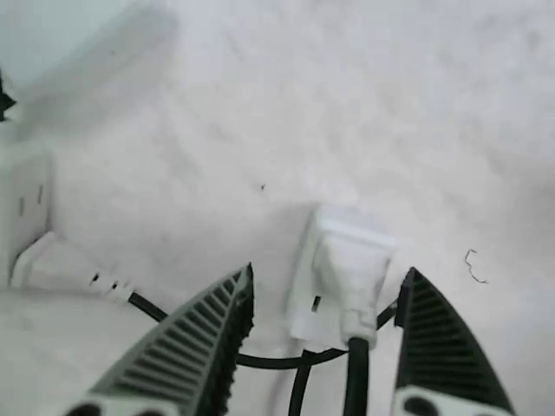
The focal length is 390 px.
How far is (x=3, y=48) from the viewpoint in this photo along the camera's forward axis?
0.11 m

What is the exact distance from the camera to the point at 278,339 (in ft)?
0.56

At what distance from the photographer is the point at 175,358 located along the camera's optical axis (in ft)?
0.29

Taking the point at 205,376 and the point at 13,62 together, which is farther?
the point at 13,62

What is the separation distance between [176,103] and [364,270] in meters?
0.09

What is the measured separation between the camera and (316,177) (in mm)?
148

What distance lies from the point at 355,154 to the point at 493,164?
0.05 meters

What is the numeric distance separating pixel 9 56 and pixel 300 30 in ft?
0.29

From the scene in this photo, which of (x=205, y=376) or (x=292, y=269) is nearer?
(x=205, y=376)

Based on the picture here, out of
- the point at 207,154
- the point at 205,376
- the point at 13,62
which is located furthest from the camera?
the point at 207,154

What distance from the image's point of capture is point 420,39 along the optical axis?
13.3 cm

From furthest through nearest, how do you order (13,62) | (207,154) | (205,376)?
1. (207,154)
2. (13,62)
3. (205,376)

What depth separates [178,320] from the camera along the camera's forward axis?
101 millimetres

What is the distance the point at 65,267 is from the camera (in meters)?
0.15

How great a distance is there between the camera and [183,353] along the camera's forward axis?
91 millimetres

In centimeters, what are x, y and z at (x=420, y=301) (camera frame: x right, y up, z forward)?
(3.9, -2.5, 10.7)

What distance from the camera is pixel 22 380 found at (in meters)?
0.18

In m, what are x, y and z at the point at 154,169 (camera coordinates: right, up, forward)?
(-0.047, 0.016, 0.150)

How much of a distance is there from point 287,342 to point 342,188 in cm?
7.3

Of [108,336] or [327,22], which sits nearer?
[327,22]

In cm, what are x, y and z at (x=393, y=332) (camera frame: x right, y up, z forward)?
(4.9, -5.2, 16.7)

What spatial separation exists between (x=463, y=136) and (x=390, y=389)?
4.48 inches

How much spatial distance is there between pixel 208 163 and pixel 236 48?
4.2 cm
